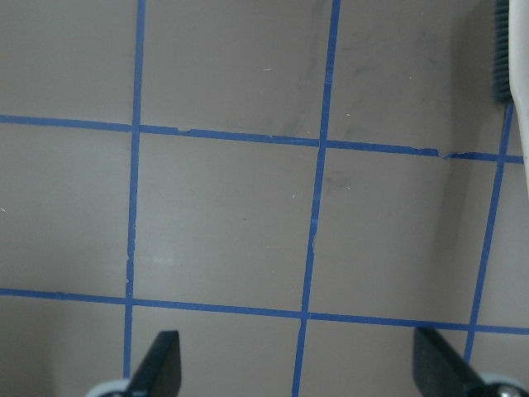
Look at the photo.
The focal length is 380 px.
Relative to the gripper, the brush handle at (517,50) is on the right.
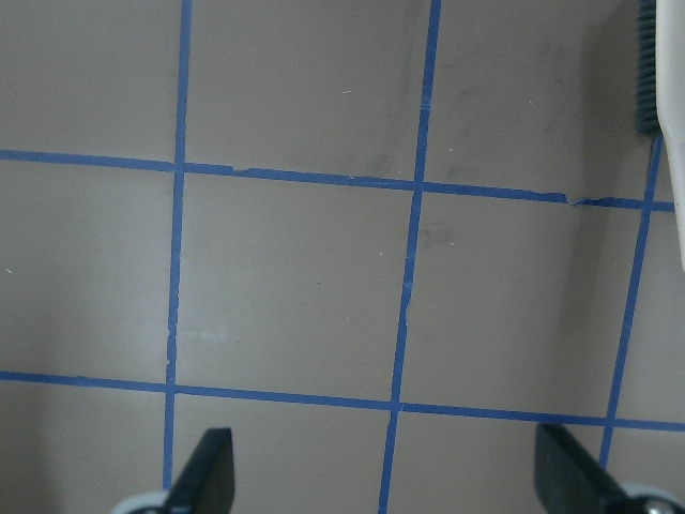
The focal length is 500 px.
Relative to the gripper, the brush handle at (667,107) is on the right.
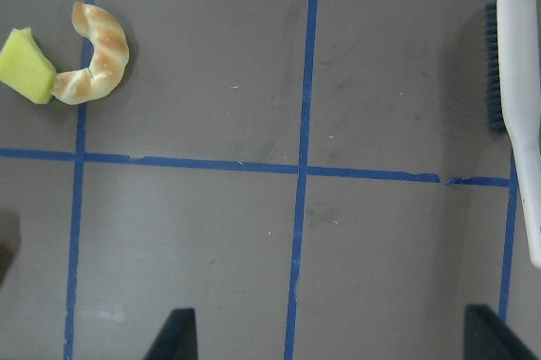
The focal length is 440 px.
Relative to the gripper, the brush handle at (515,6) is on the right.
